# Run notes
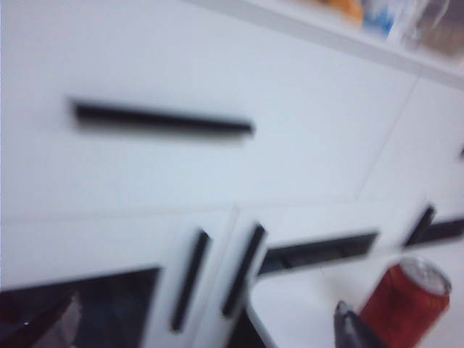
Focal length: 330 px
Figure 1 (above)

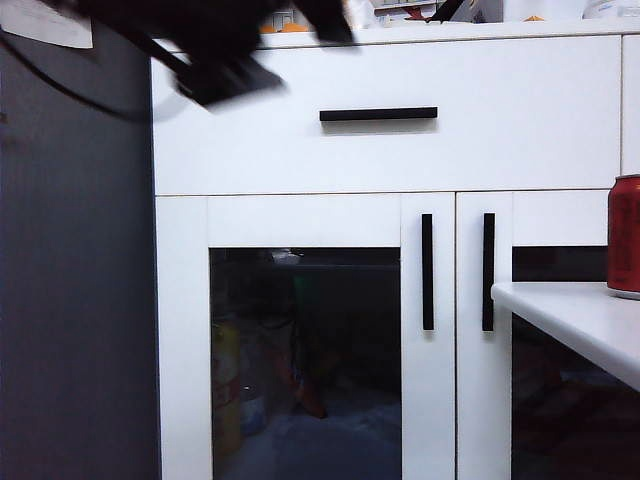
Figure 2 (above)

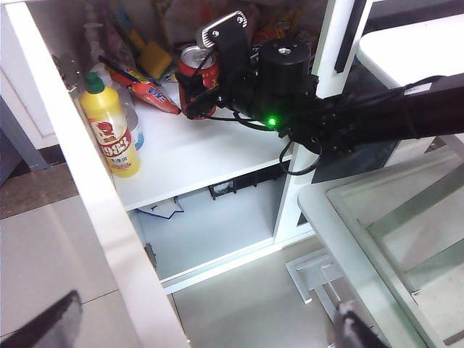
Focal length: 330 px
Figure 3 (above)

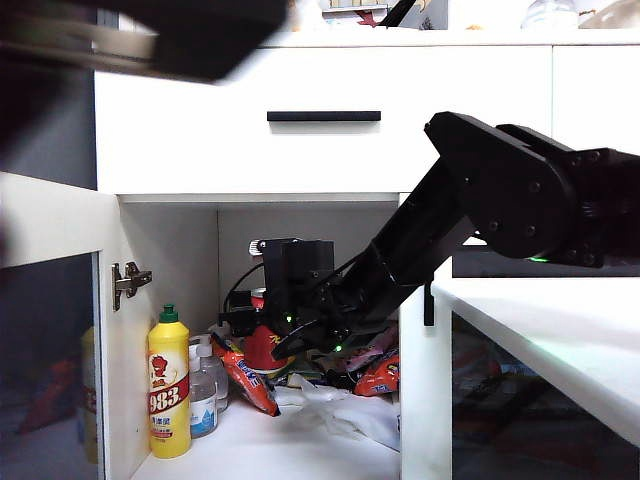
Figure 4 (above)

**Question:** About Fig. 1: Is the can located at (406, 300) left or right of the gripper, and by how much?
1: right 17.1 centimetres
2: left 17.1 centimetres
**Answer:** 1

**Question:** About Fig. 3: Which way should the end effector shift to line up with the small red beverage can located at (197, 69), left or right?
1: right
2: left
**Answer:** 2

